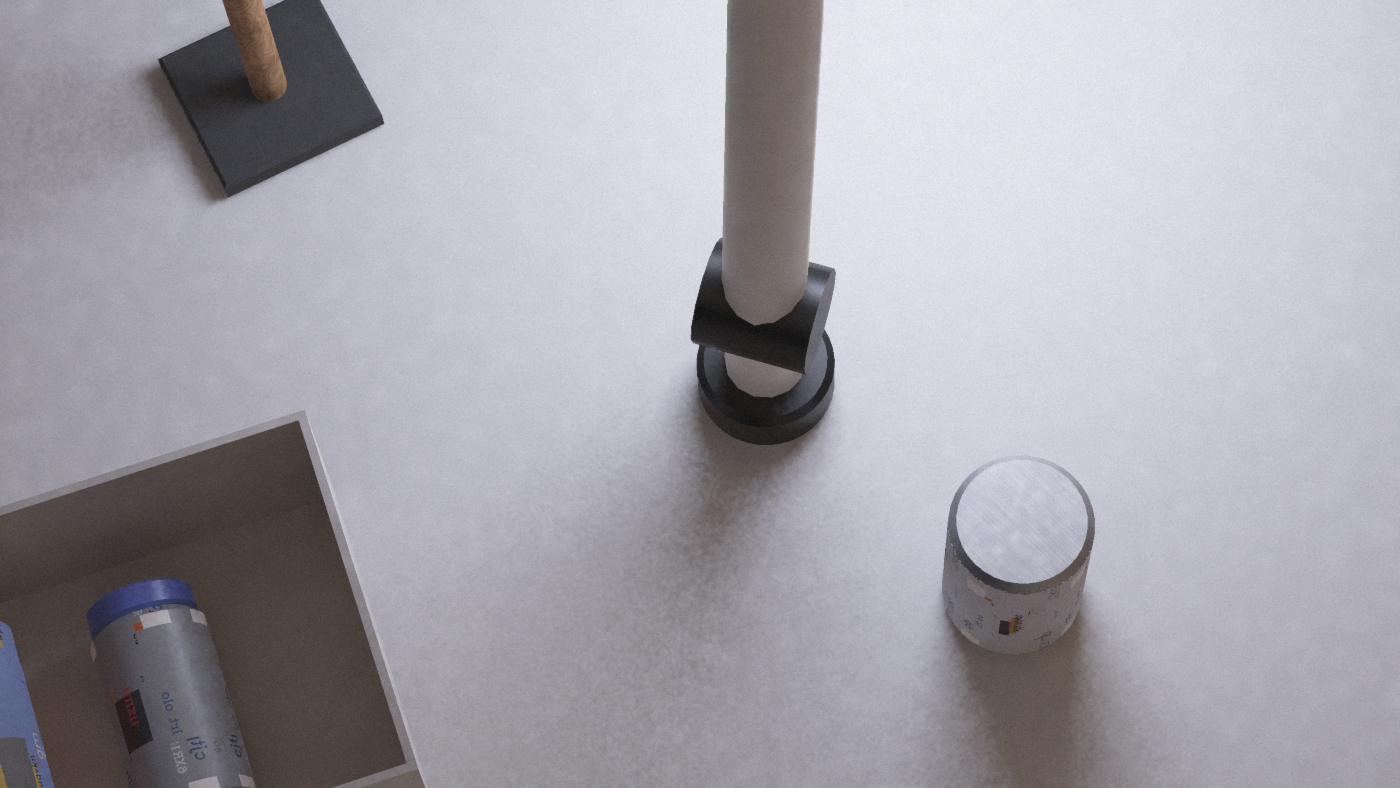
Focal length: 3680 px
How far away from the viewer does the can near 1017,554 sit?
A. 1.13 m B. 1.84 m
Answer: B
In this picture, how far from the camera is the jar near 166,689?
A. 1.88 m B. 2.80 m C. 1.26 m D. 0.85 m
Answer: A
3.1 m — is the surface at 836,44 closer than that to the camera?
A. No B. Yes
Answer: B
How far is the surface at 231,319 from me, looking through this camera?
A. 0.95 m B. 4.33 m C. 2.02 m
Answer: C
In three-dimensional space, how far apart are the jar near 166,689 and the surface at 231,319?
A. 0.24 m B. 0.36 m C. 0.53 m D. 0.78 m
Answer: A
